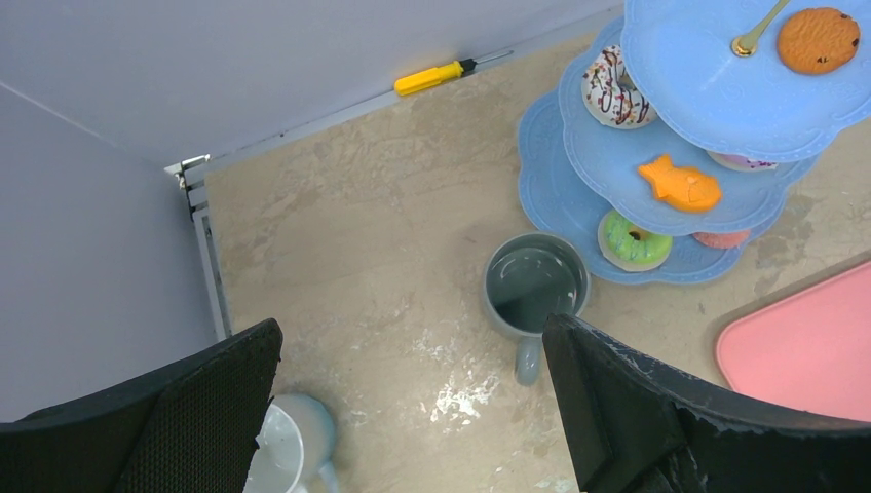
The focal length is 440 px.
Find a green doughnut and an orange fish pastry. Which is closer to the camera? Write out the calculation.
Green doughnut: pixel (639, 247), depth ≈ 41.0 cm
Orange fish pastry: pixel (684, 187), depth ≈ 34.3 cm
Depths: 34.3 < 41.0
Answer: orange fish pastry
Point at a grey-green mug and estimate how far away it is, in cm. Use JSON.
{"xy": [536, 276], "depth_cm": 44.6}
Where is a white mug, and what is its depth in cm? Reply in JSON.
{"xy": [298, 431], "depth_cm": 37.1}
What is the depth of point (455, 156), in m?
0.497
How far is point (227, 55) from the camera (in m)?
0.426
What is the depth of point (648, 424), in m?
0.081
